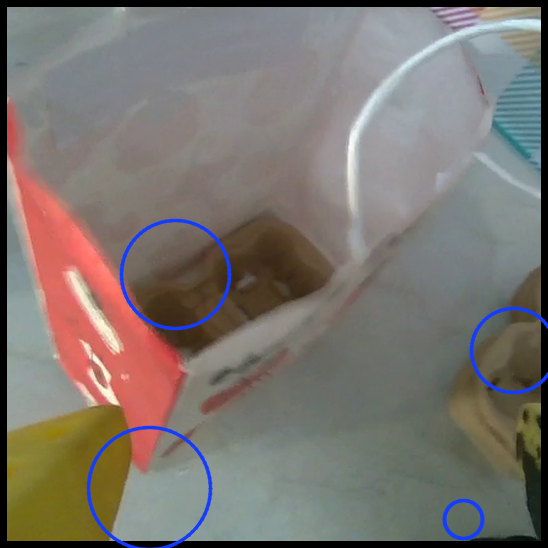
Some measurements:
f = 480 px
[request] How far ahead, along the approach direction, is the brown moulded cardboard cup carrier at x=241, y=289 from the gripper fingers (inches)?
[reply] 11.3 inches more.
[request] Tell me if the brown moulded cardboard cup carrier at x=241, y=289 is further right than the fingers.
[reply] Nope
